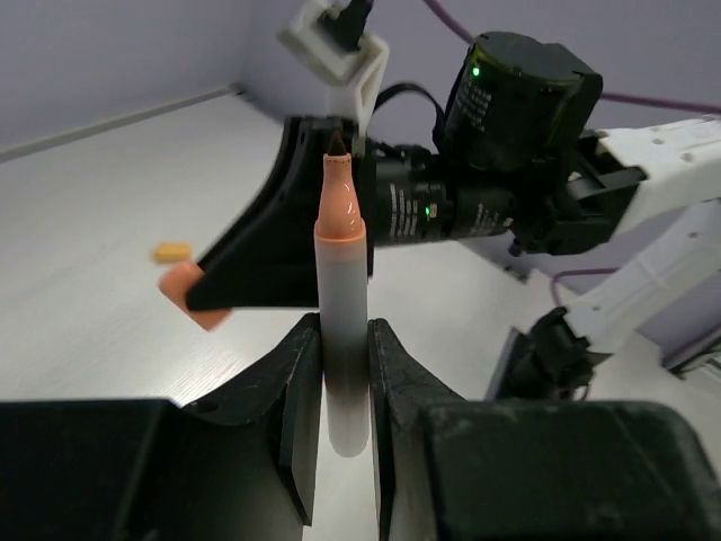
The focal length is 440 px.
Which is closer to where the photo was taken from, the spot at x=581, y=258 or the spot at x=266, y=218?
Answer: the spot at x=266, y=218
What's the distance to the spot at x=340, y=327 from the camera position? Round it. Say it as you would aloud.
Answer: five inches
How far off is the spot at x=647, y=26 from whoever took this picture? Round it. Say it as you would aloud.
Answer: twenty-three inches
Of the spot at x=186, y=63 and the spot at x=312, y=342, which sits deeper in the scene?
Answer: the spot at x=186, y=63
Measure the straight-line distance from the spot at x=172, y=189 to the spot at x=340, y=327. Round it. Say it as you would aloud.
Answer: twenty-four inches
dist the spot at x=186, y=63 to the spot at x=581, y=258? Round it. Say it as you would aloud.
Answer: thirty-two inches
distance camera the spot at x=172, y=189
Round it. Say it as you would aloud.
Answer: twenty-six inches
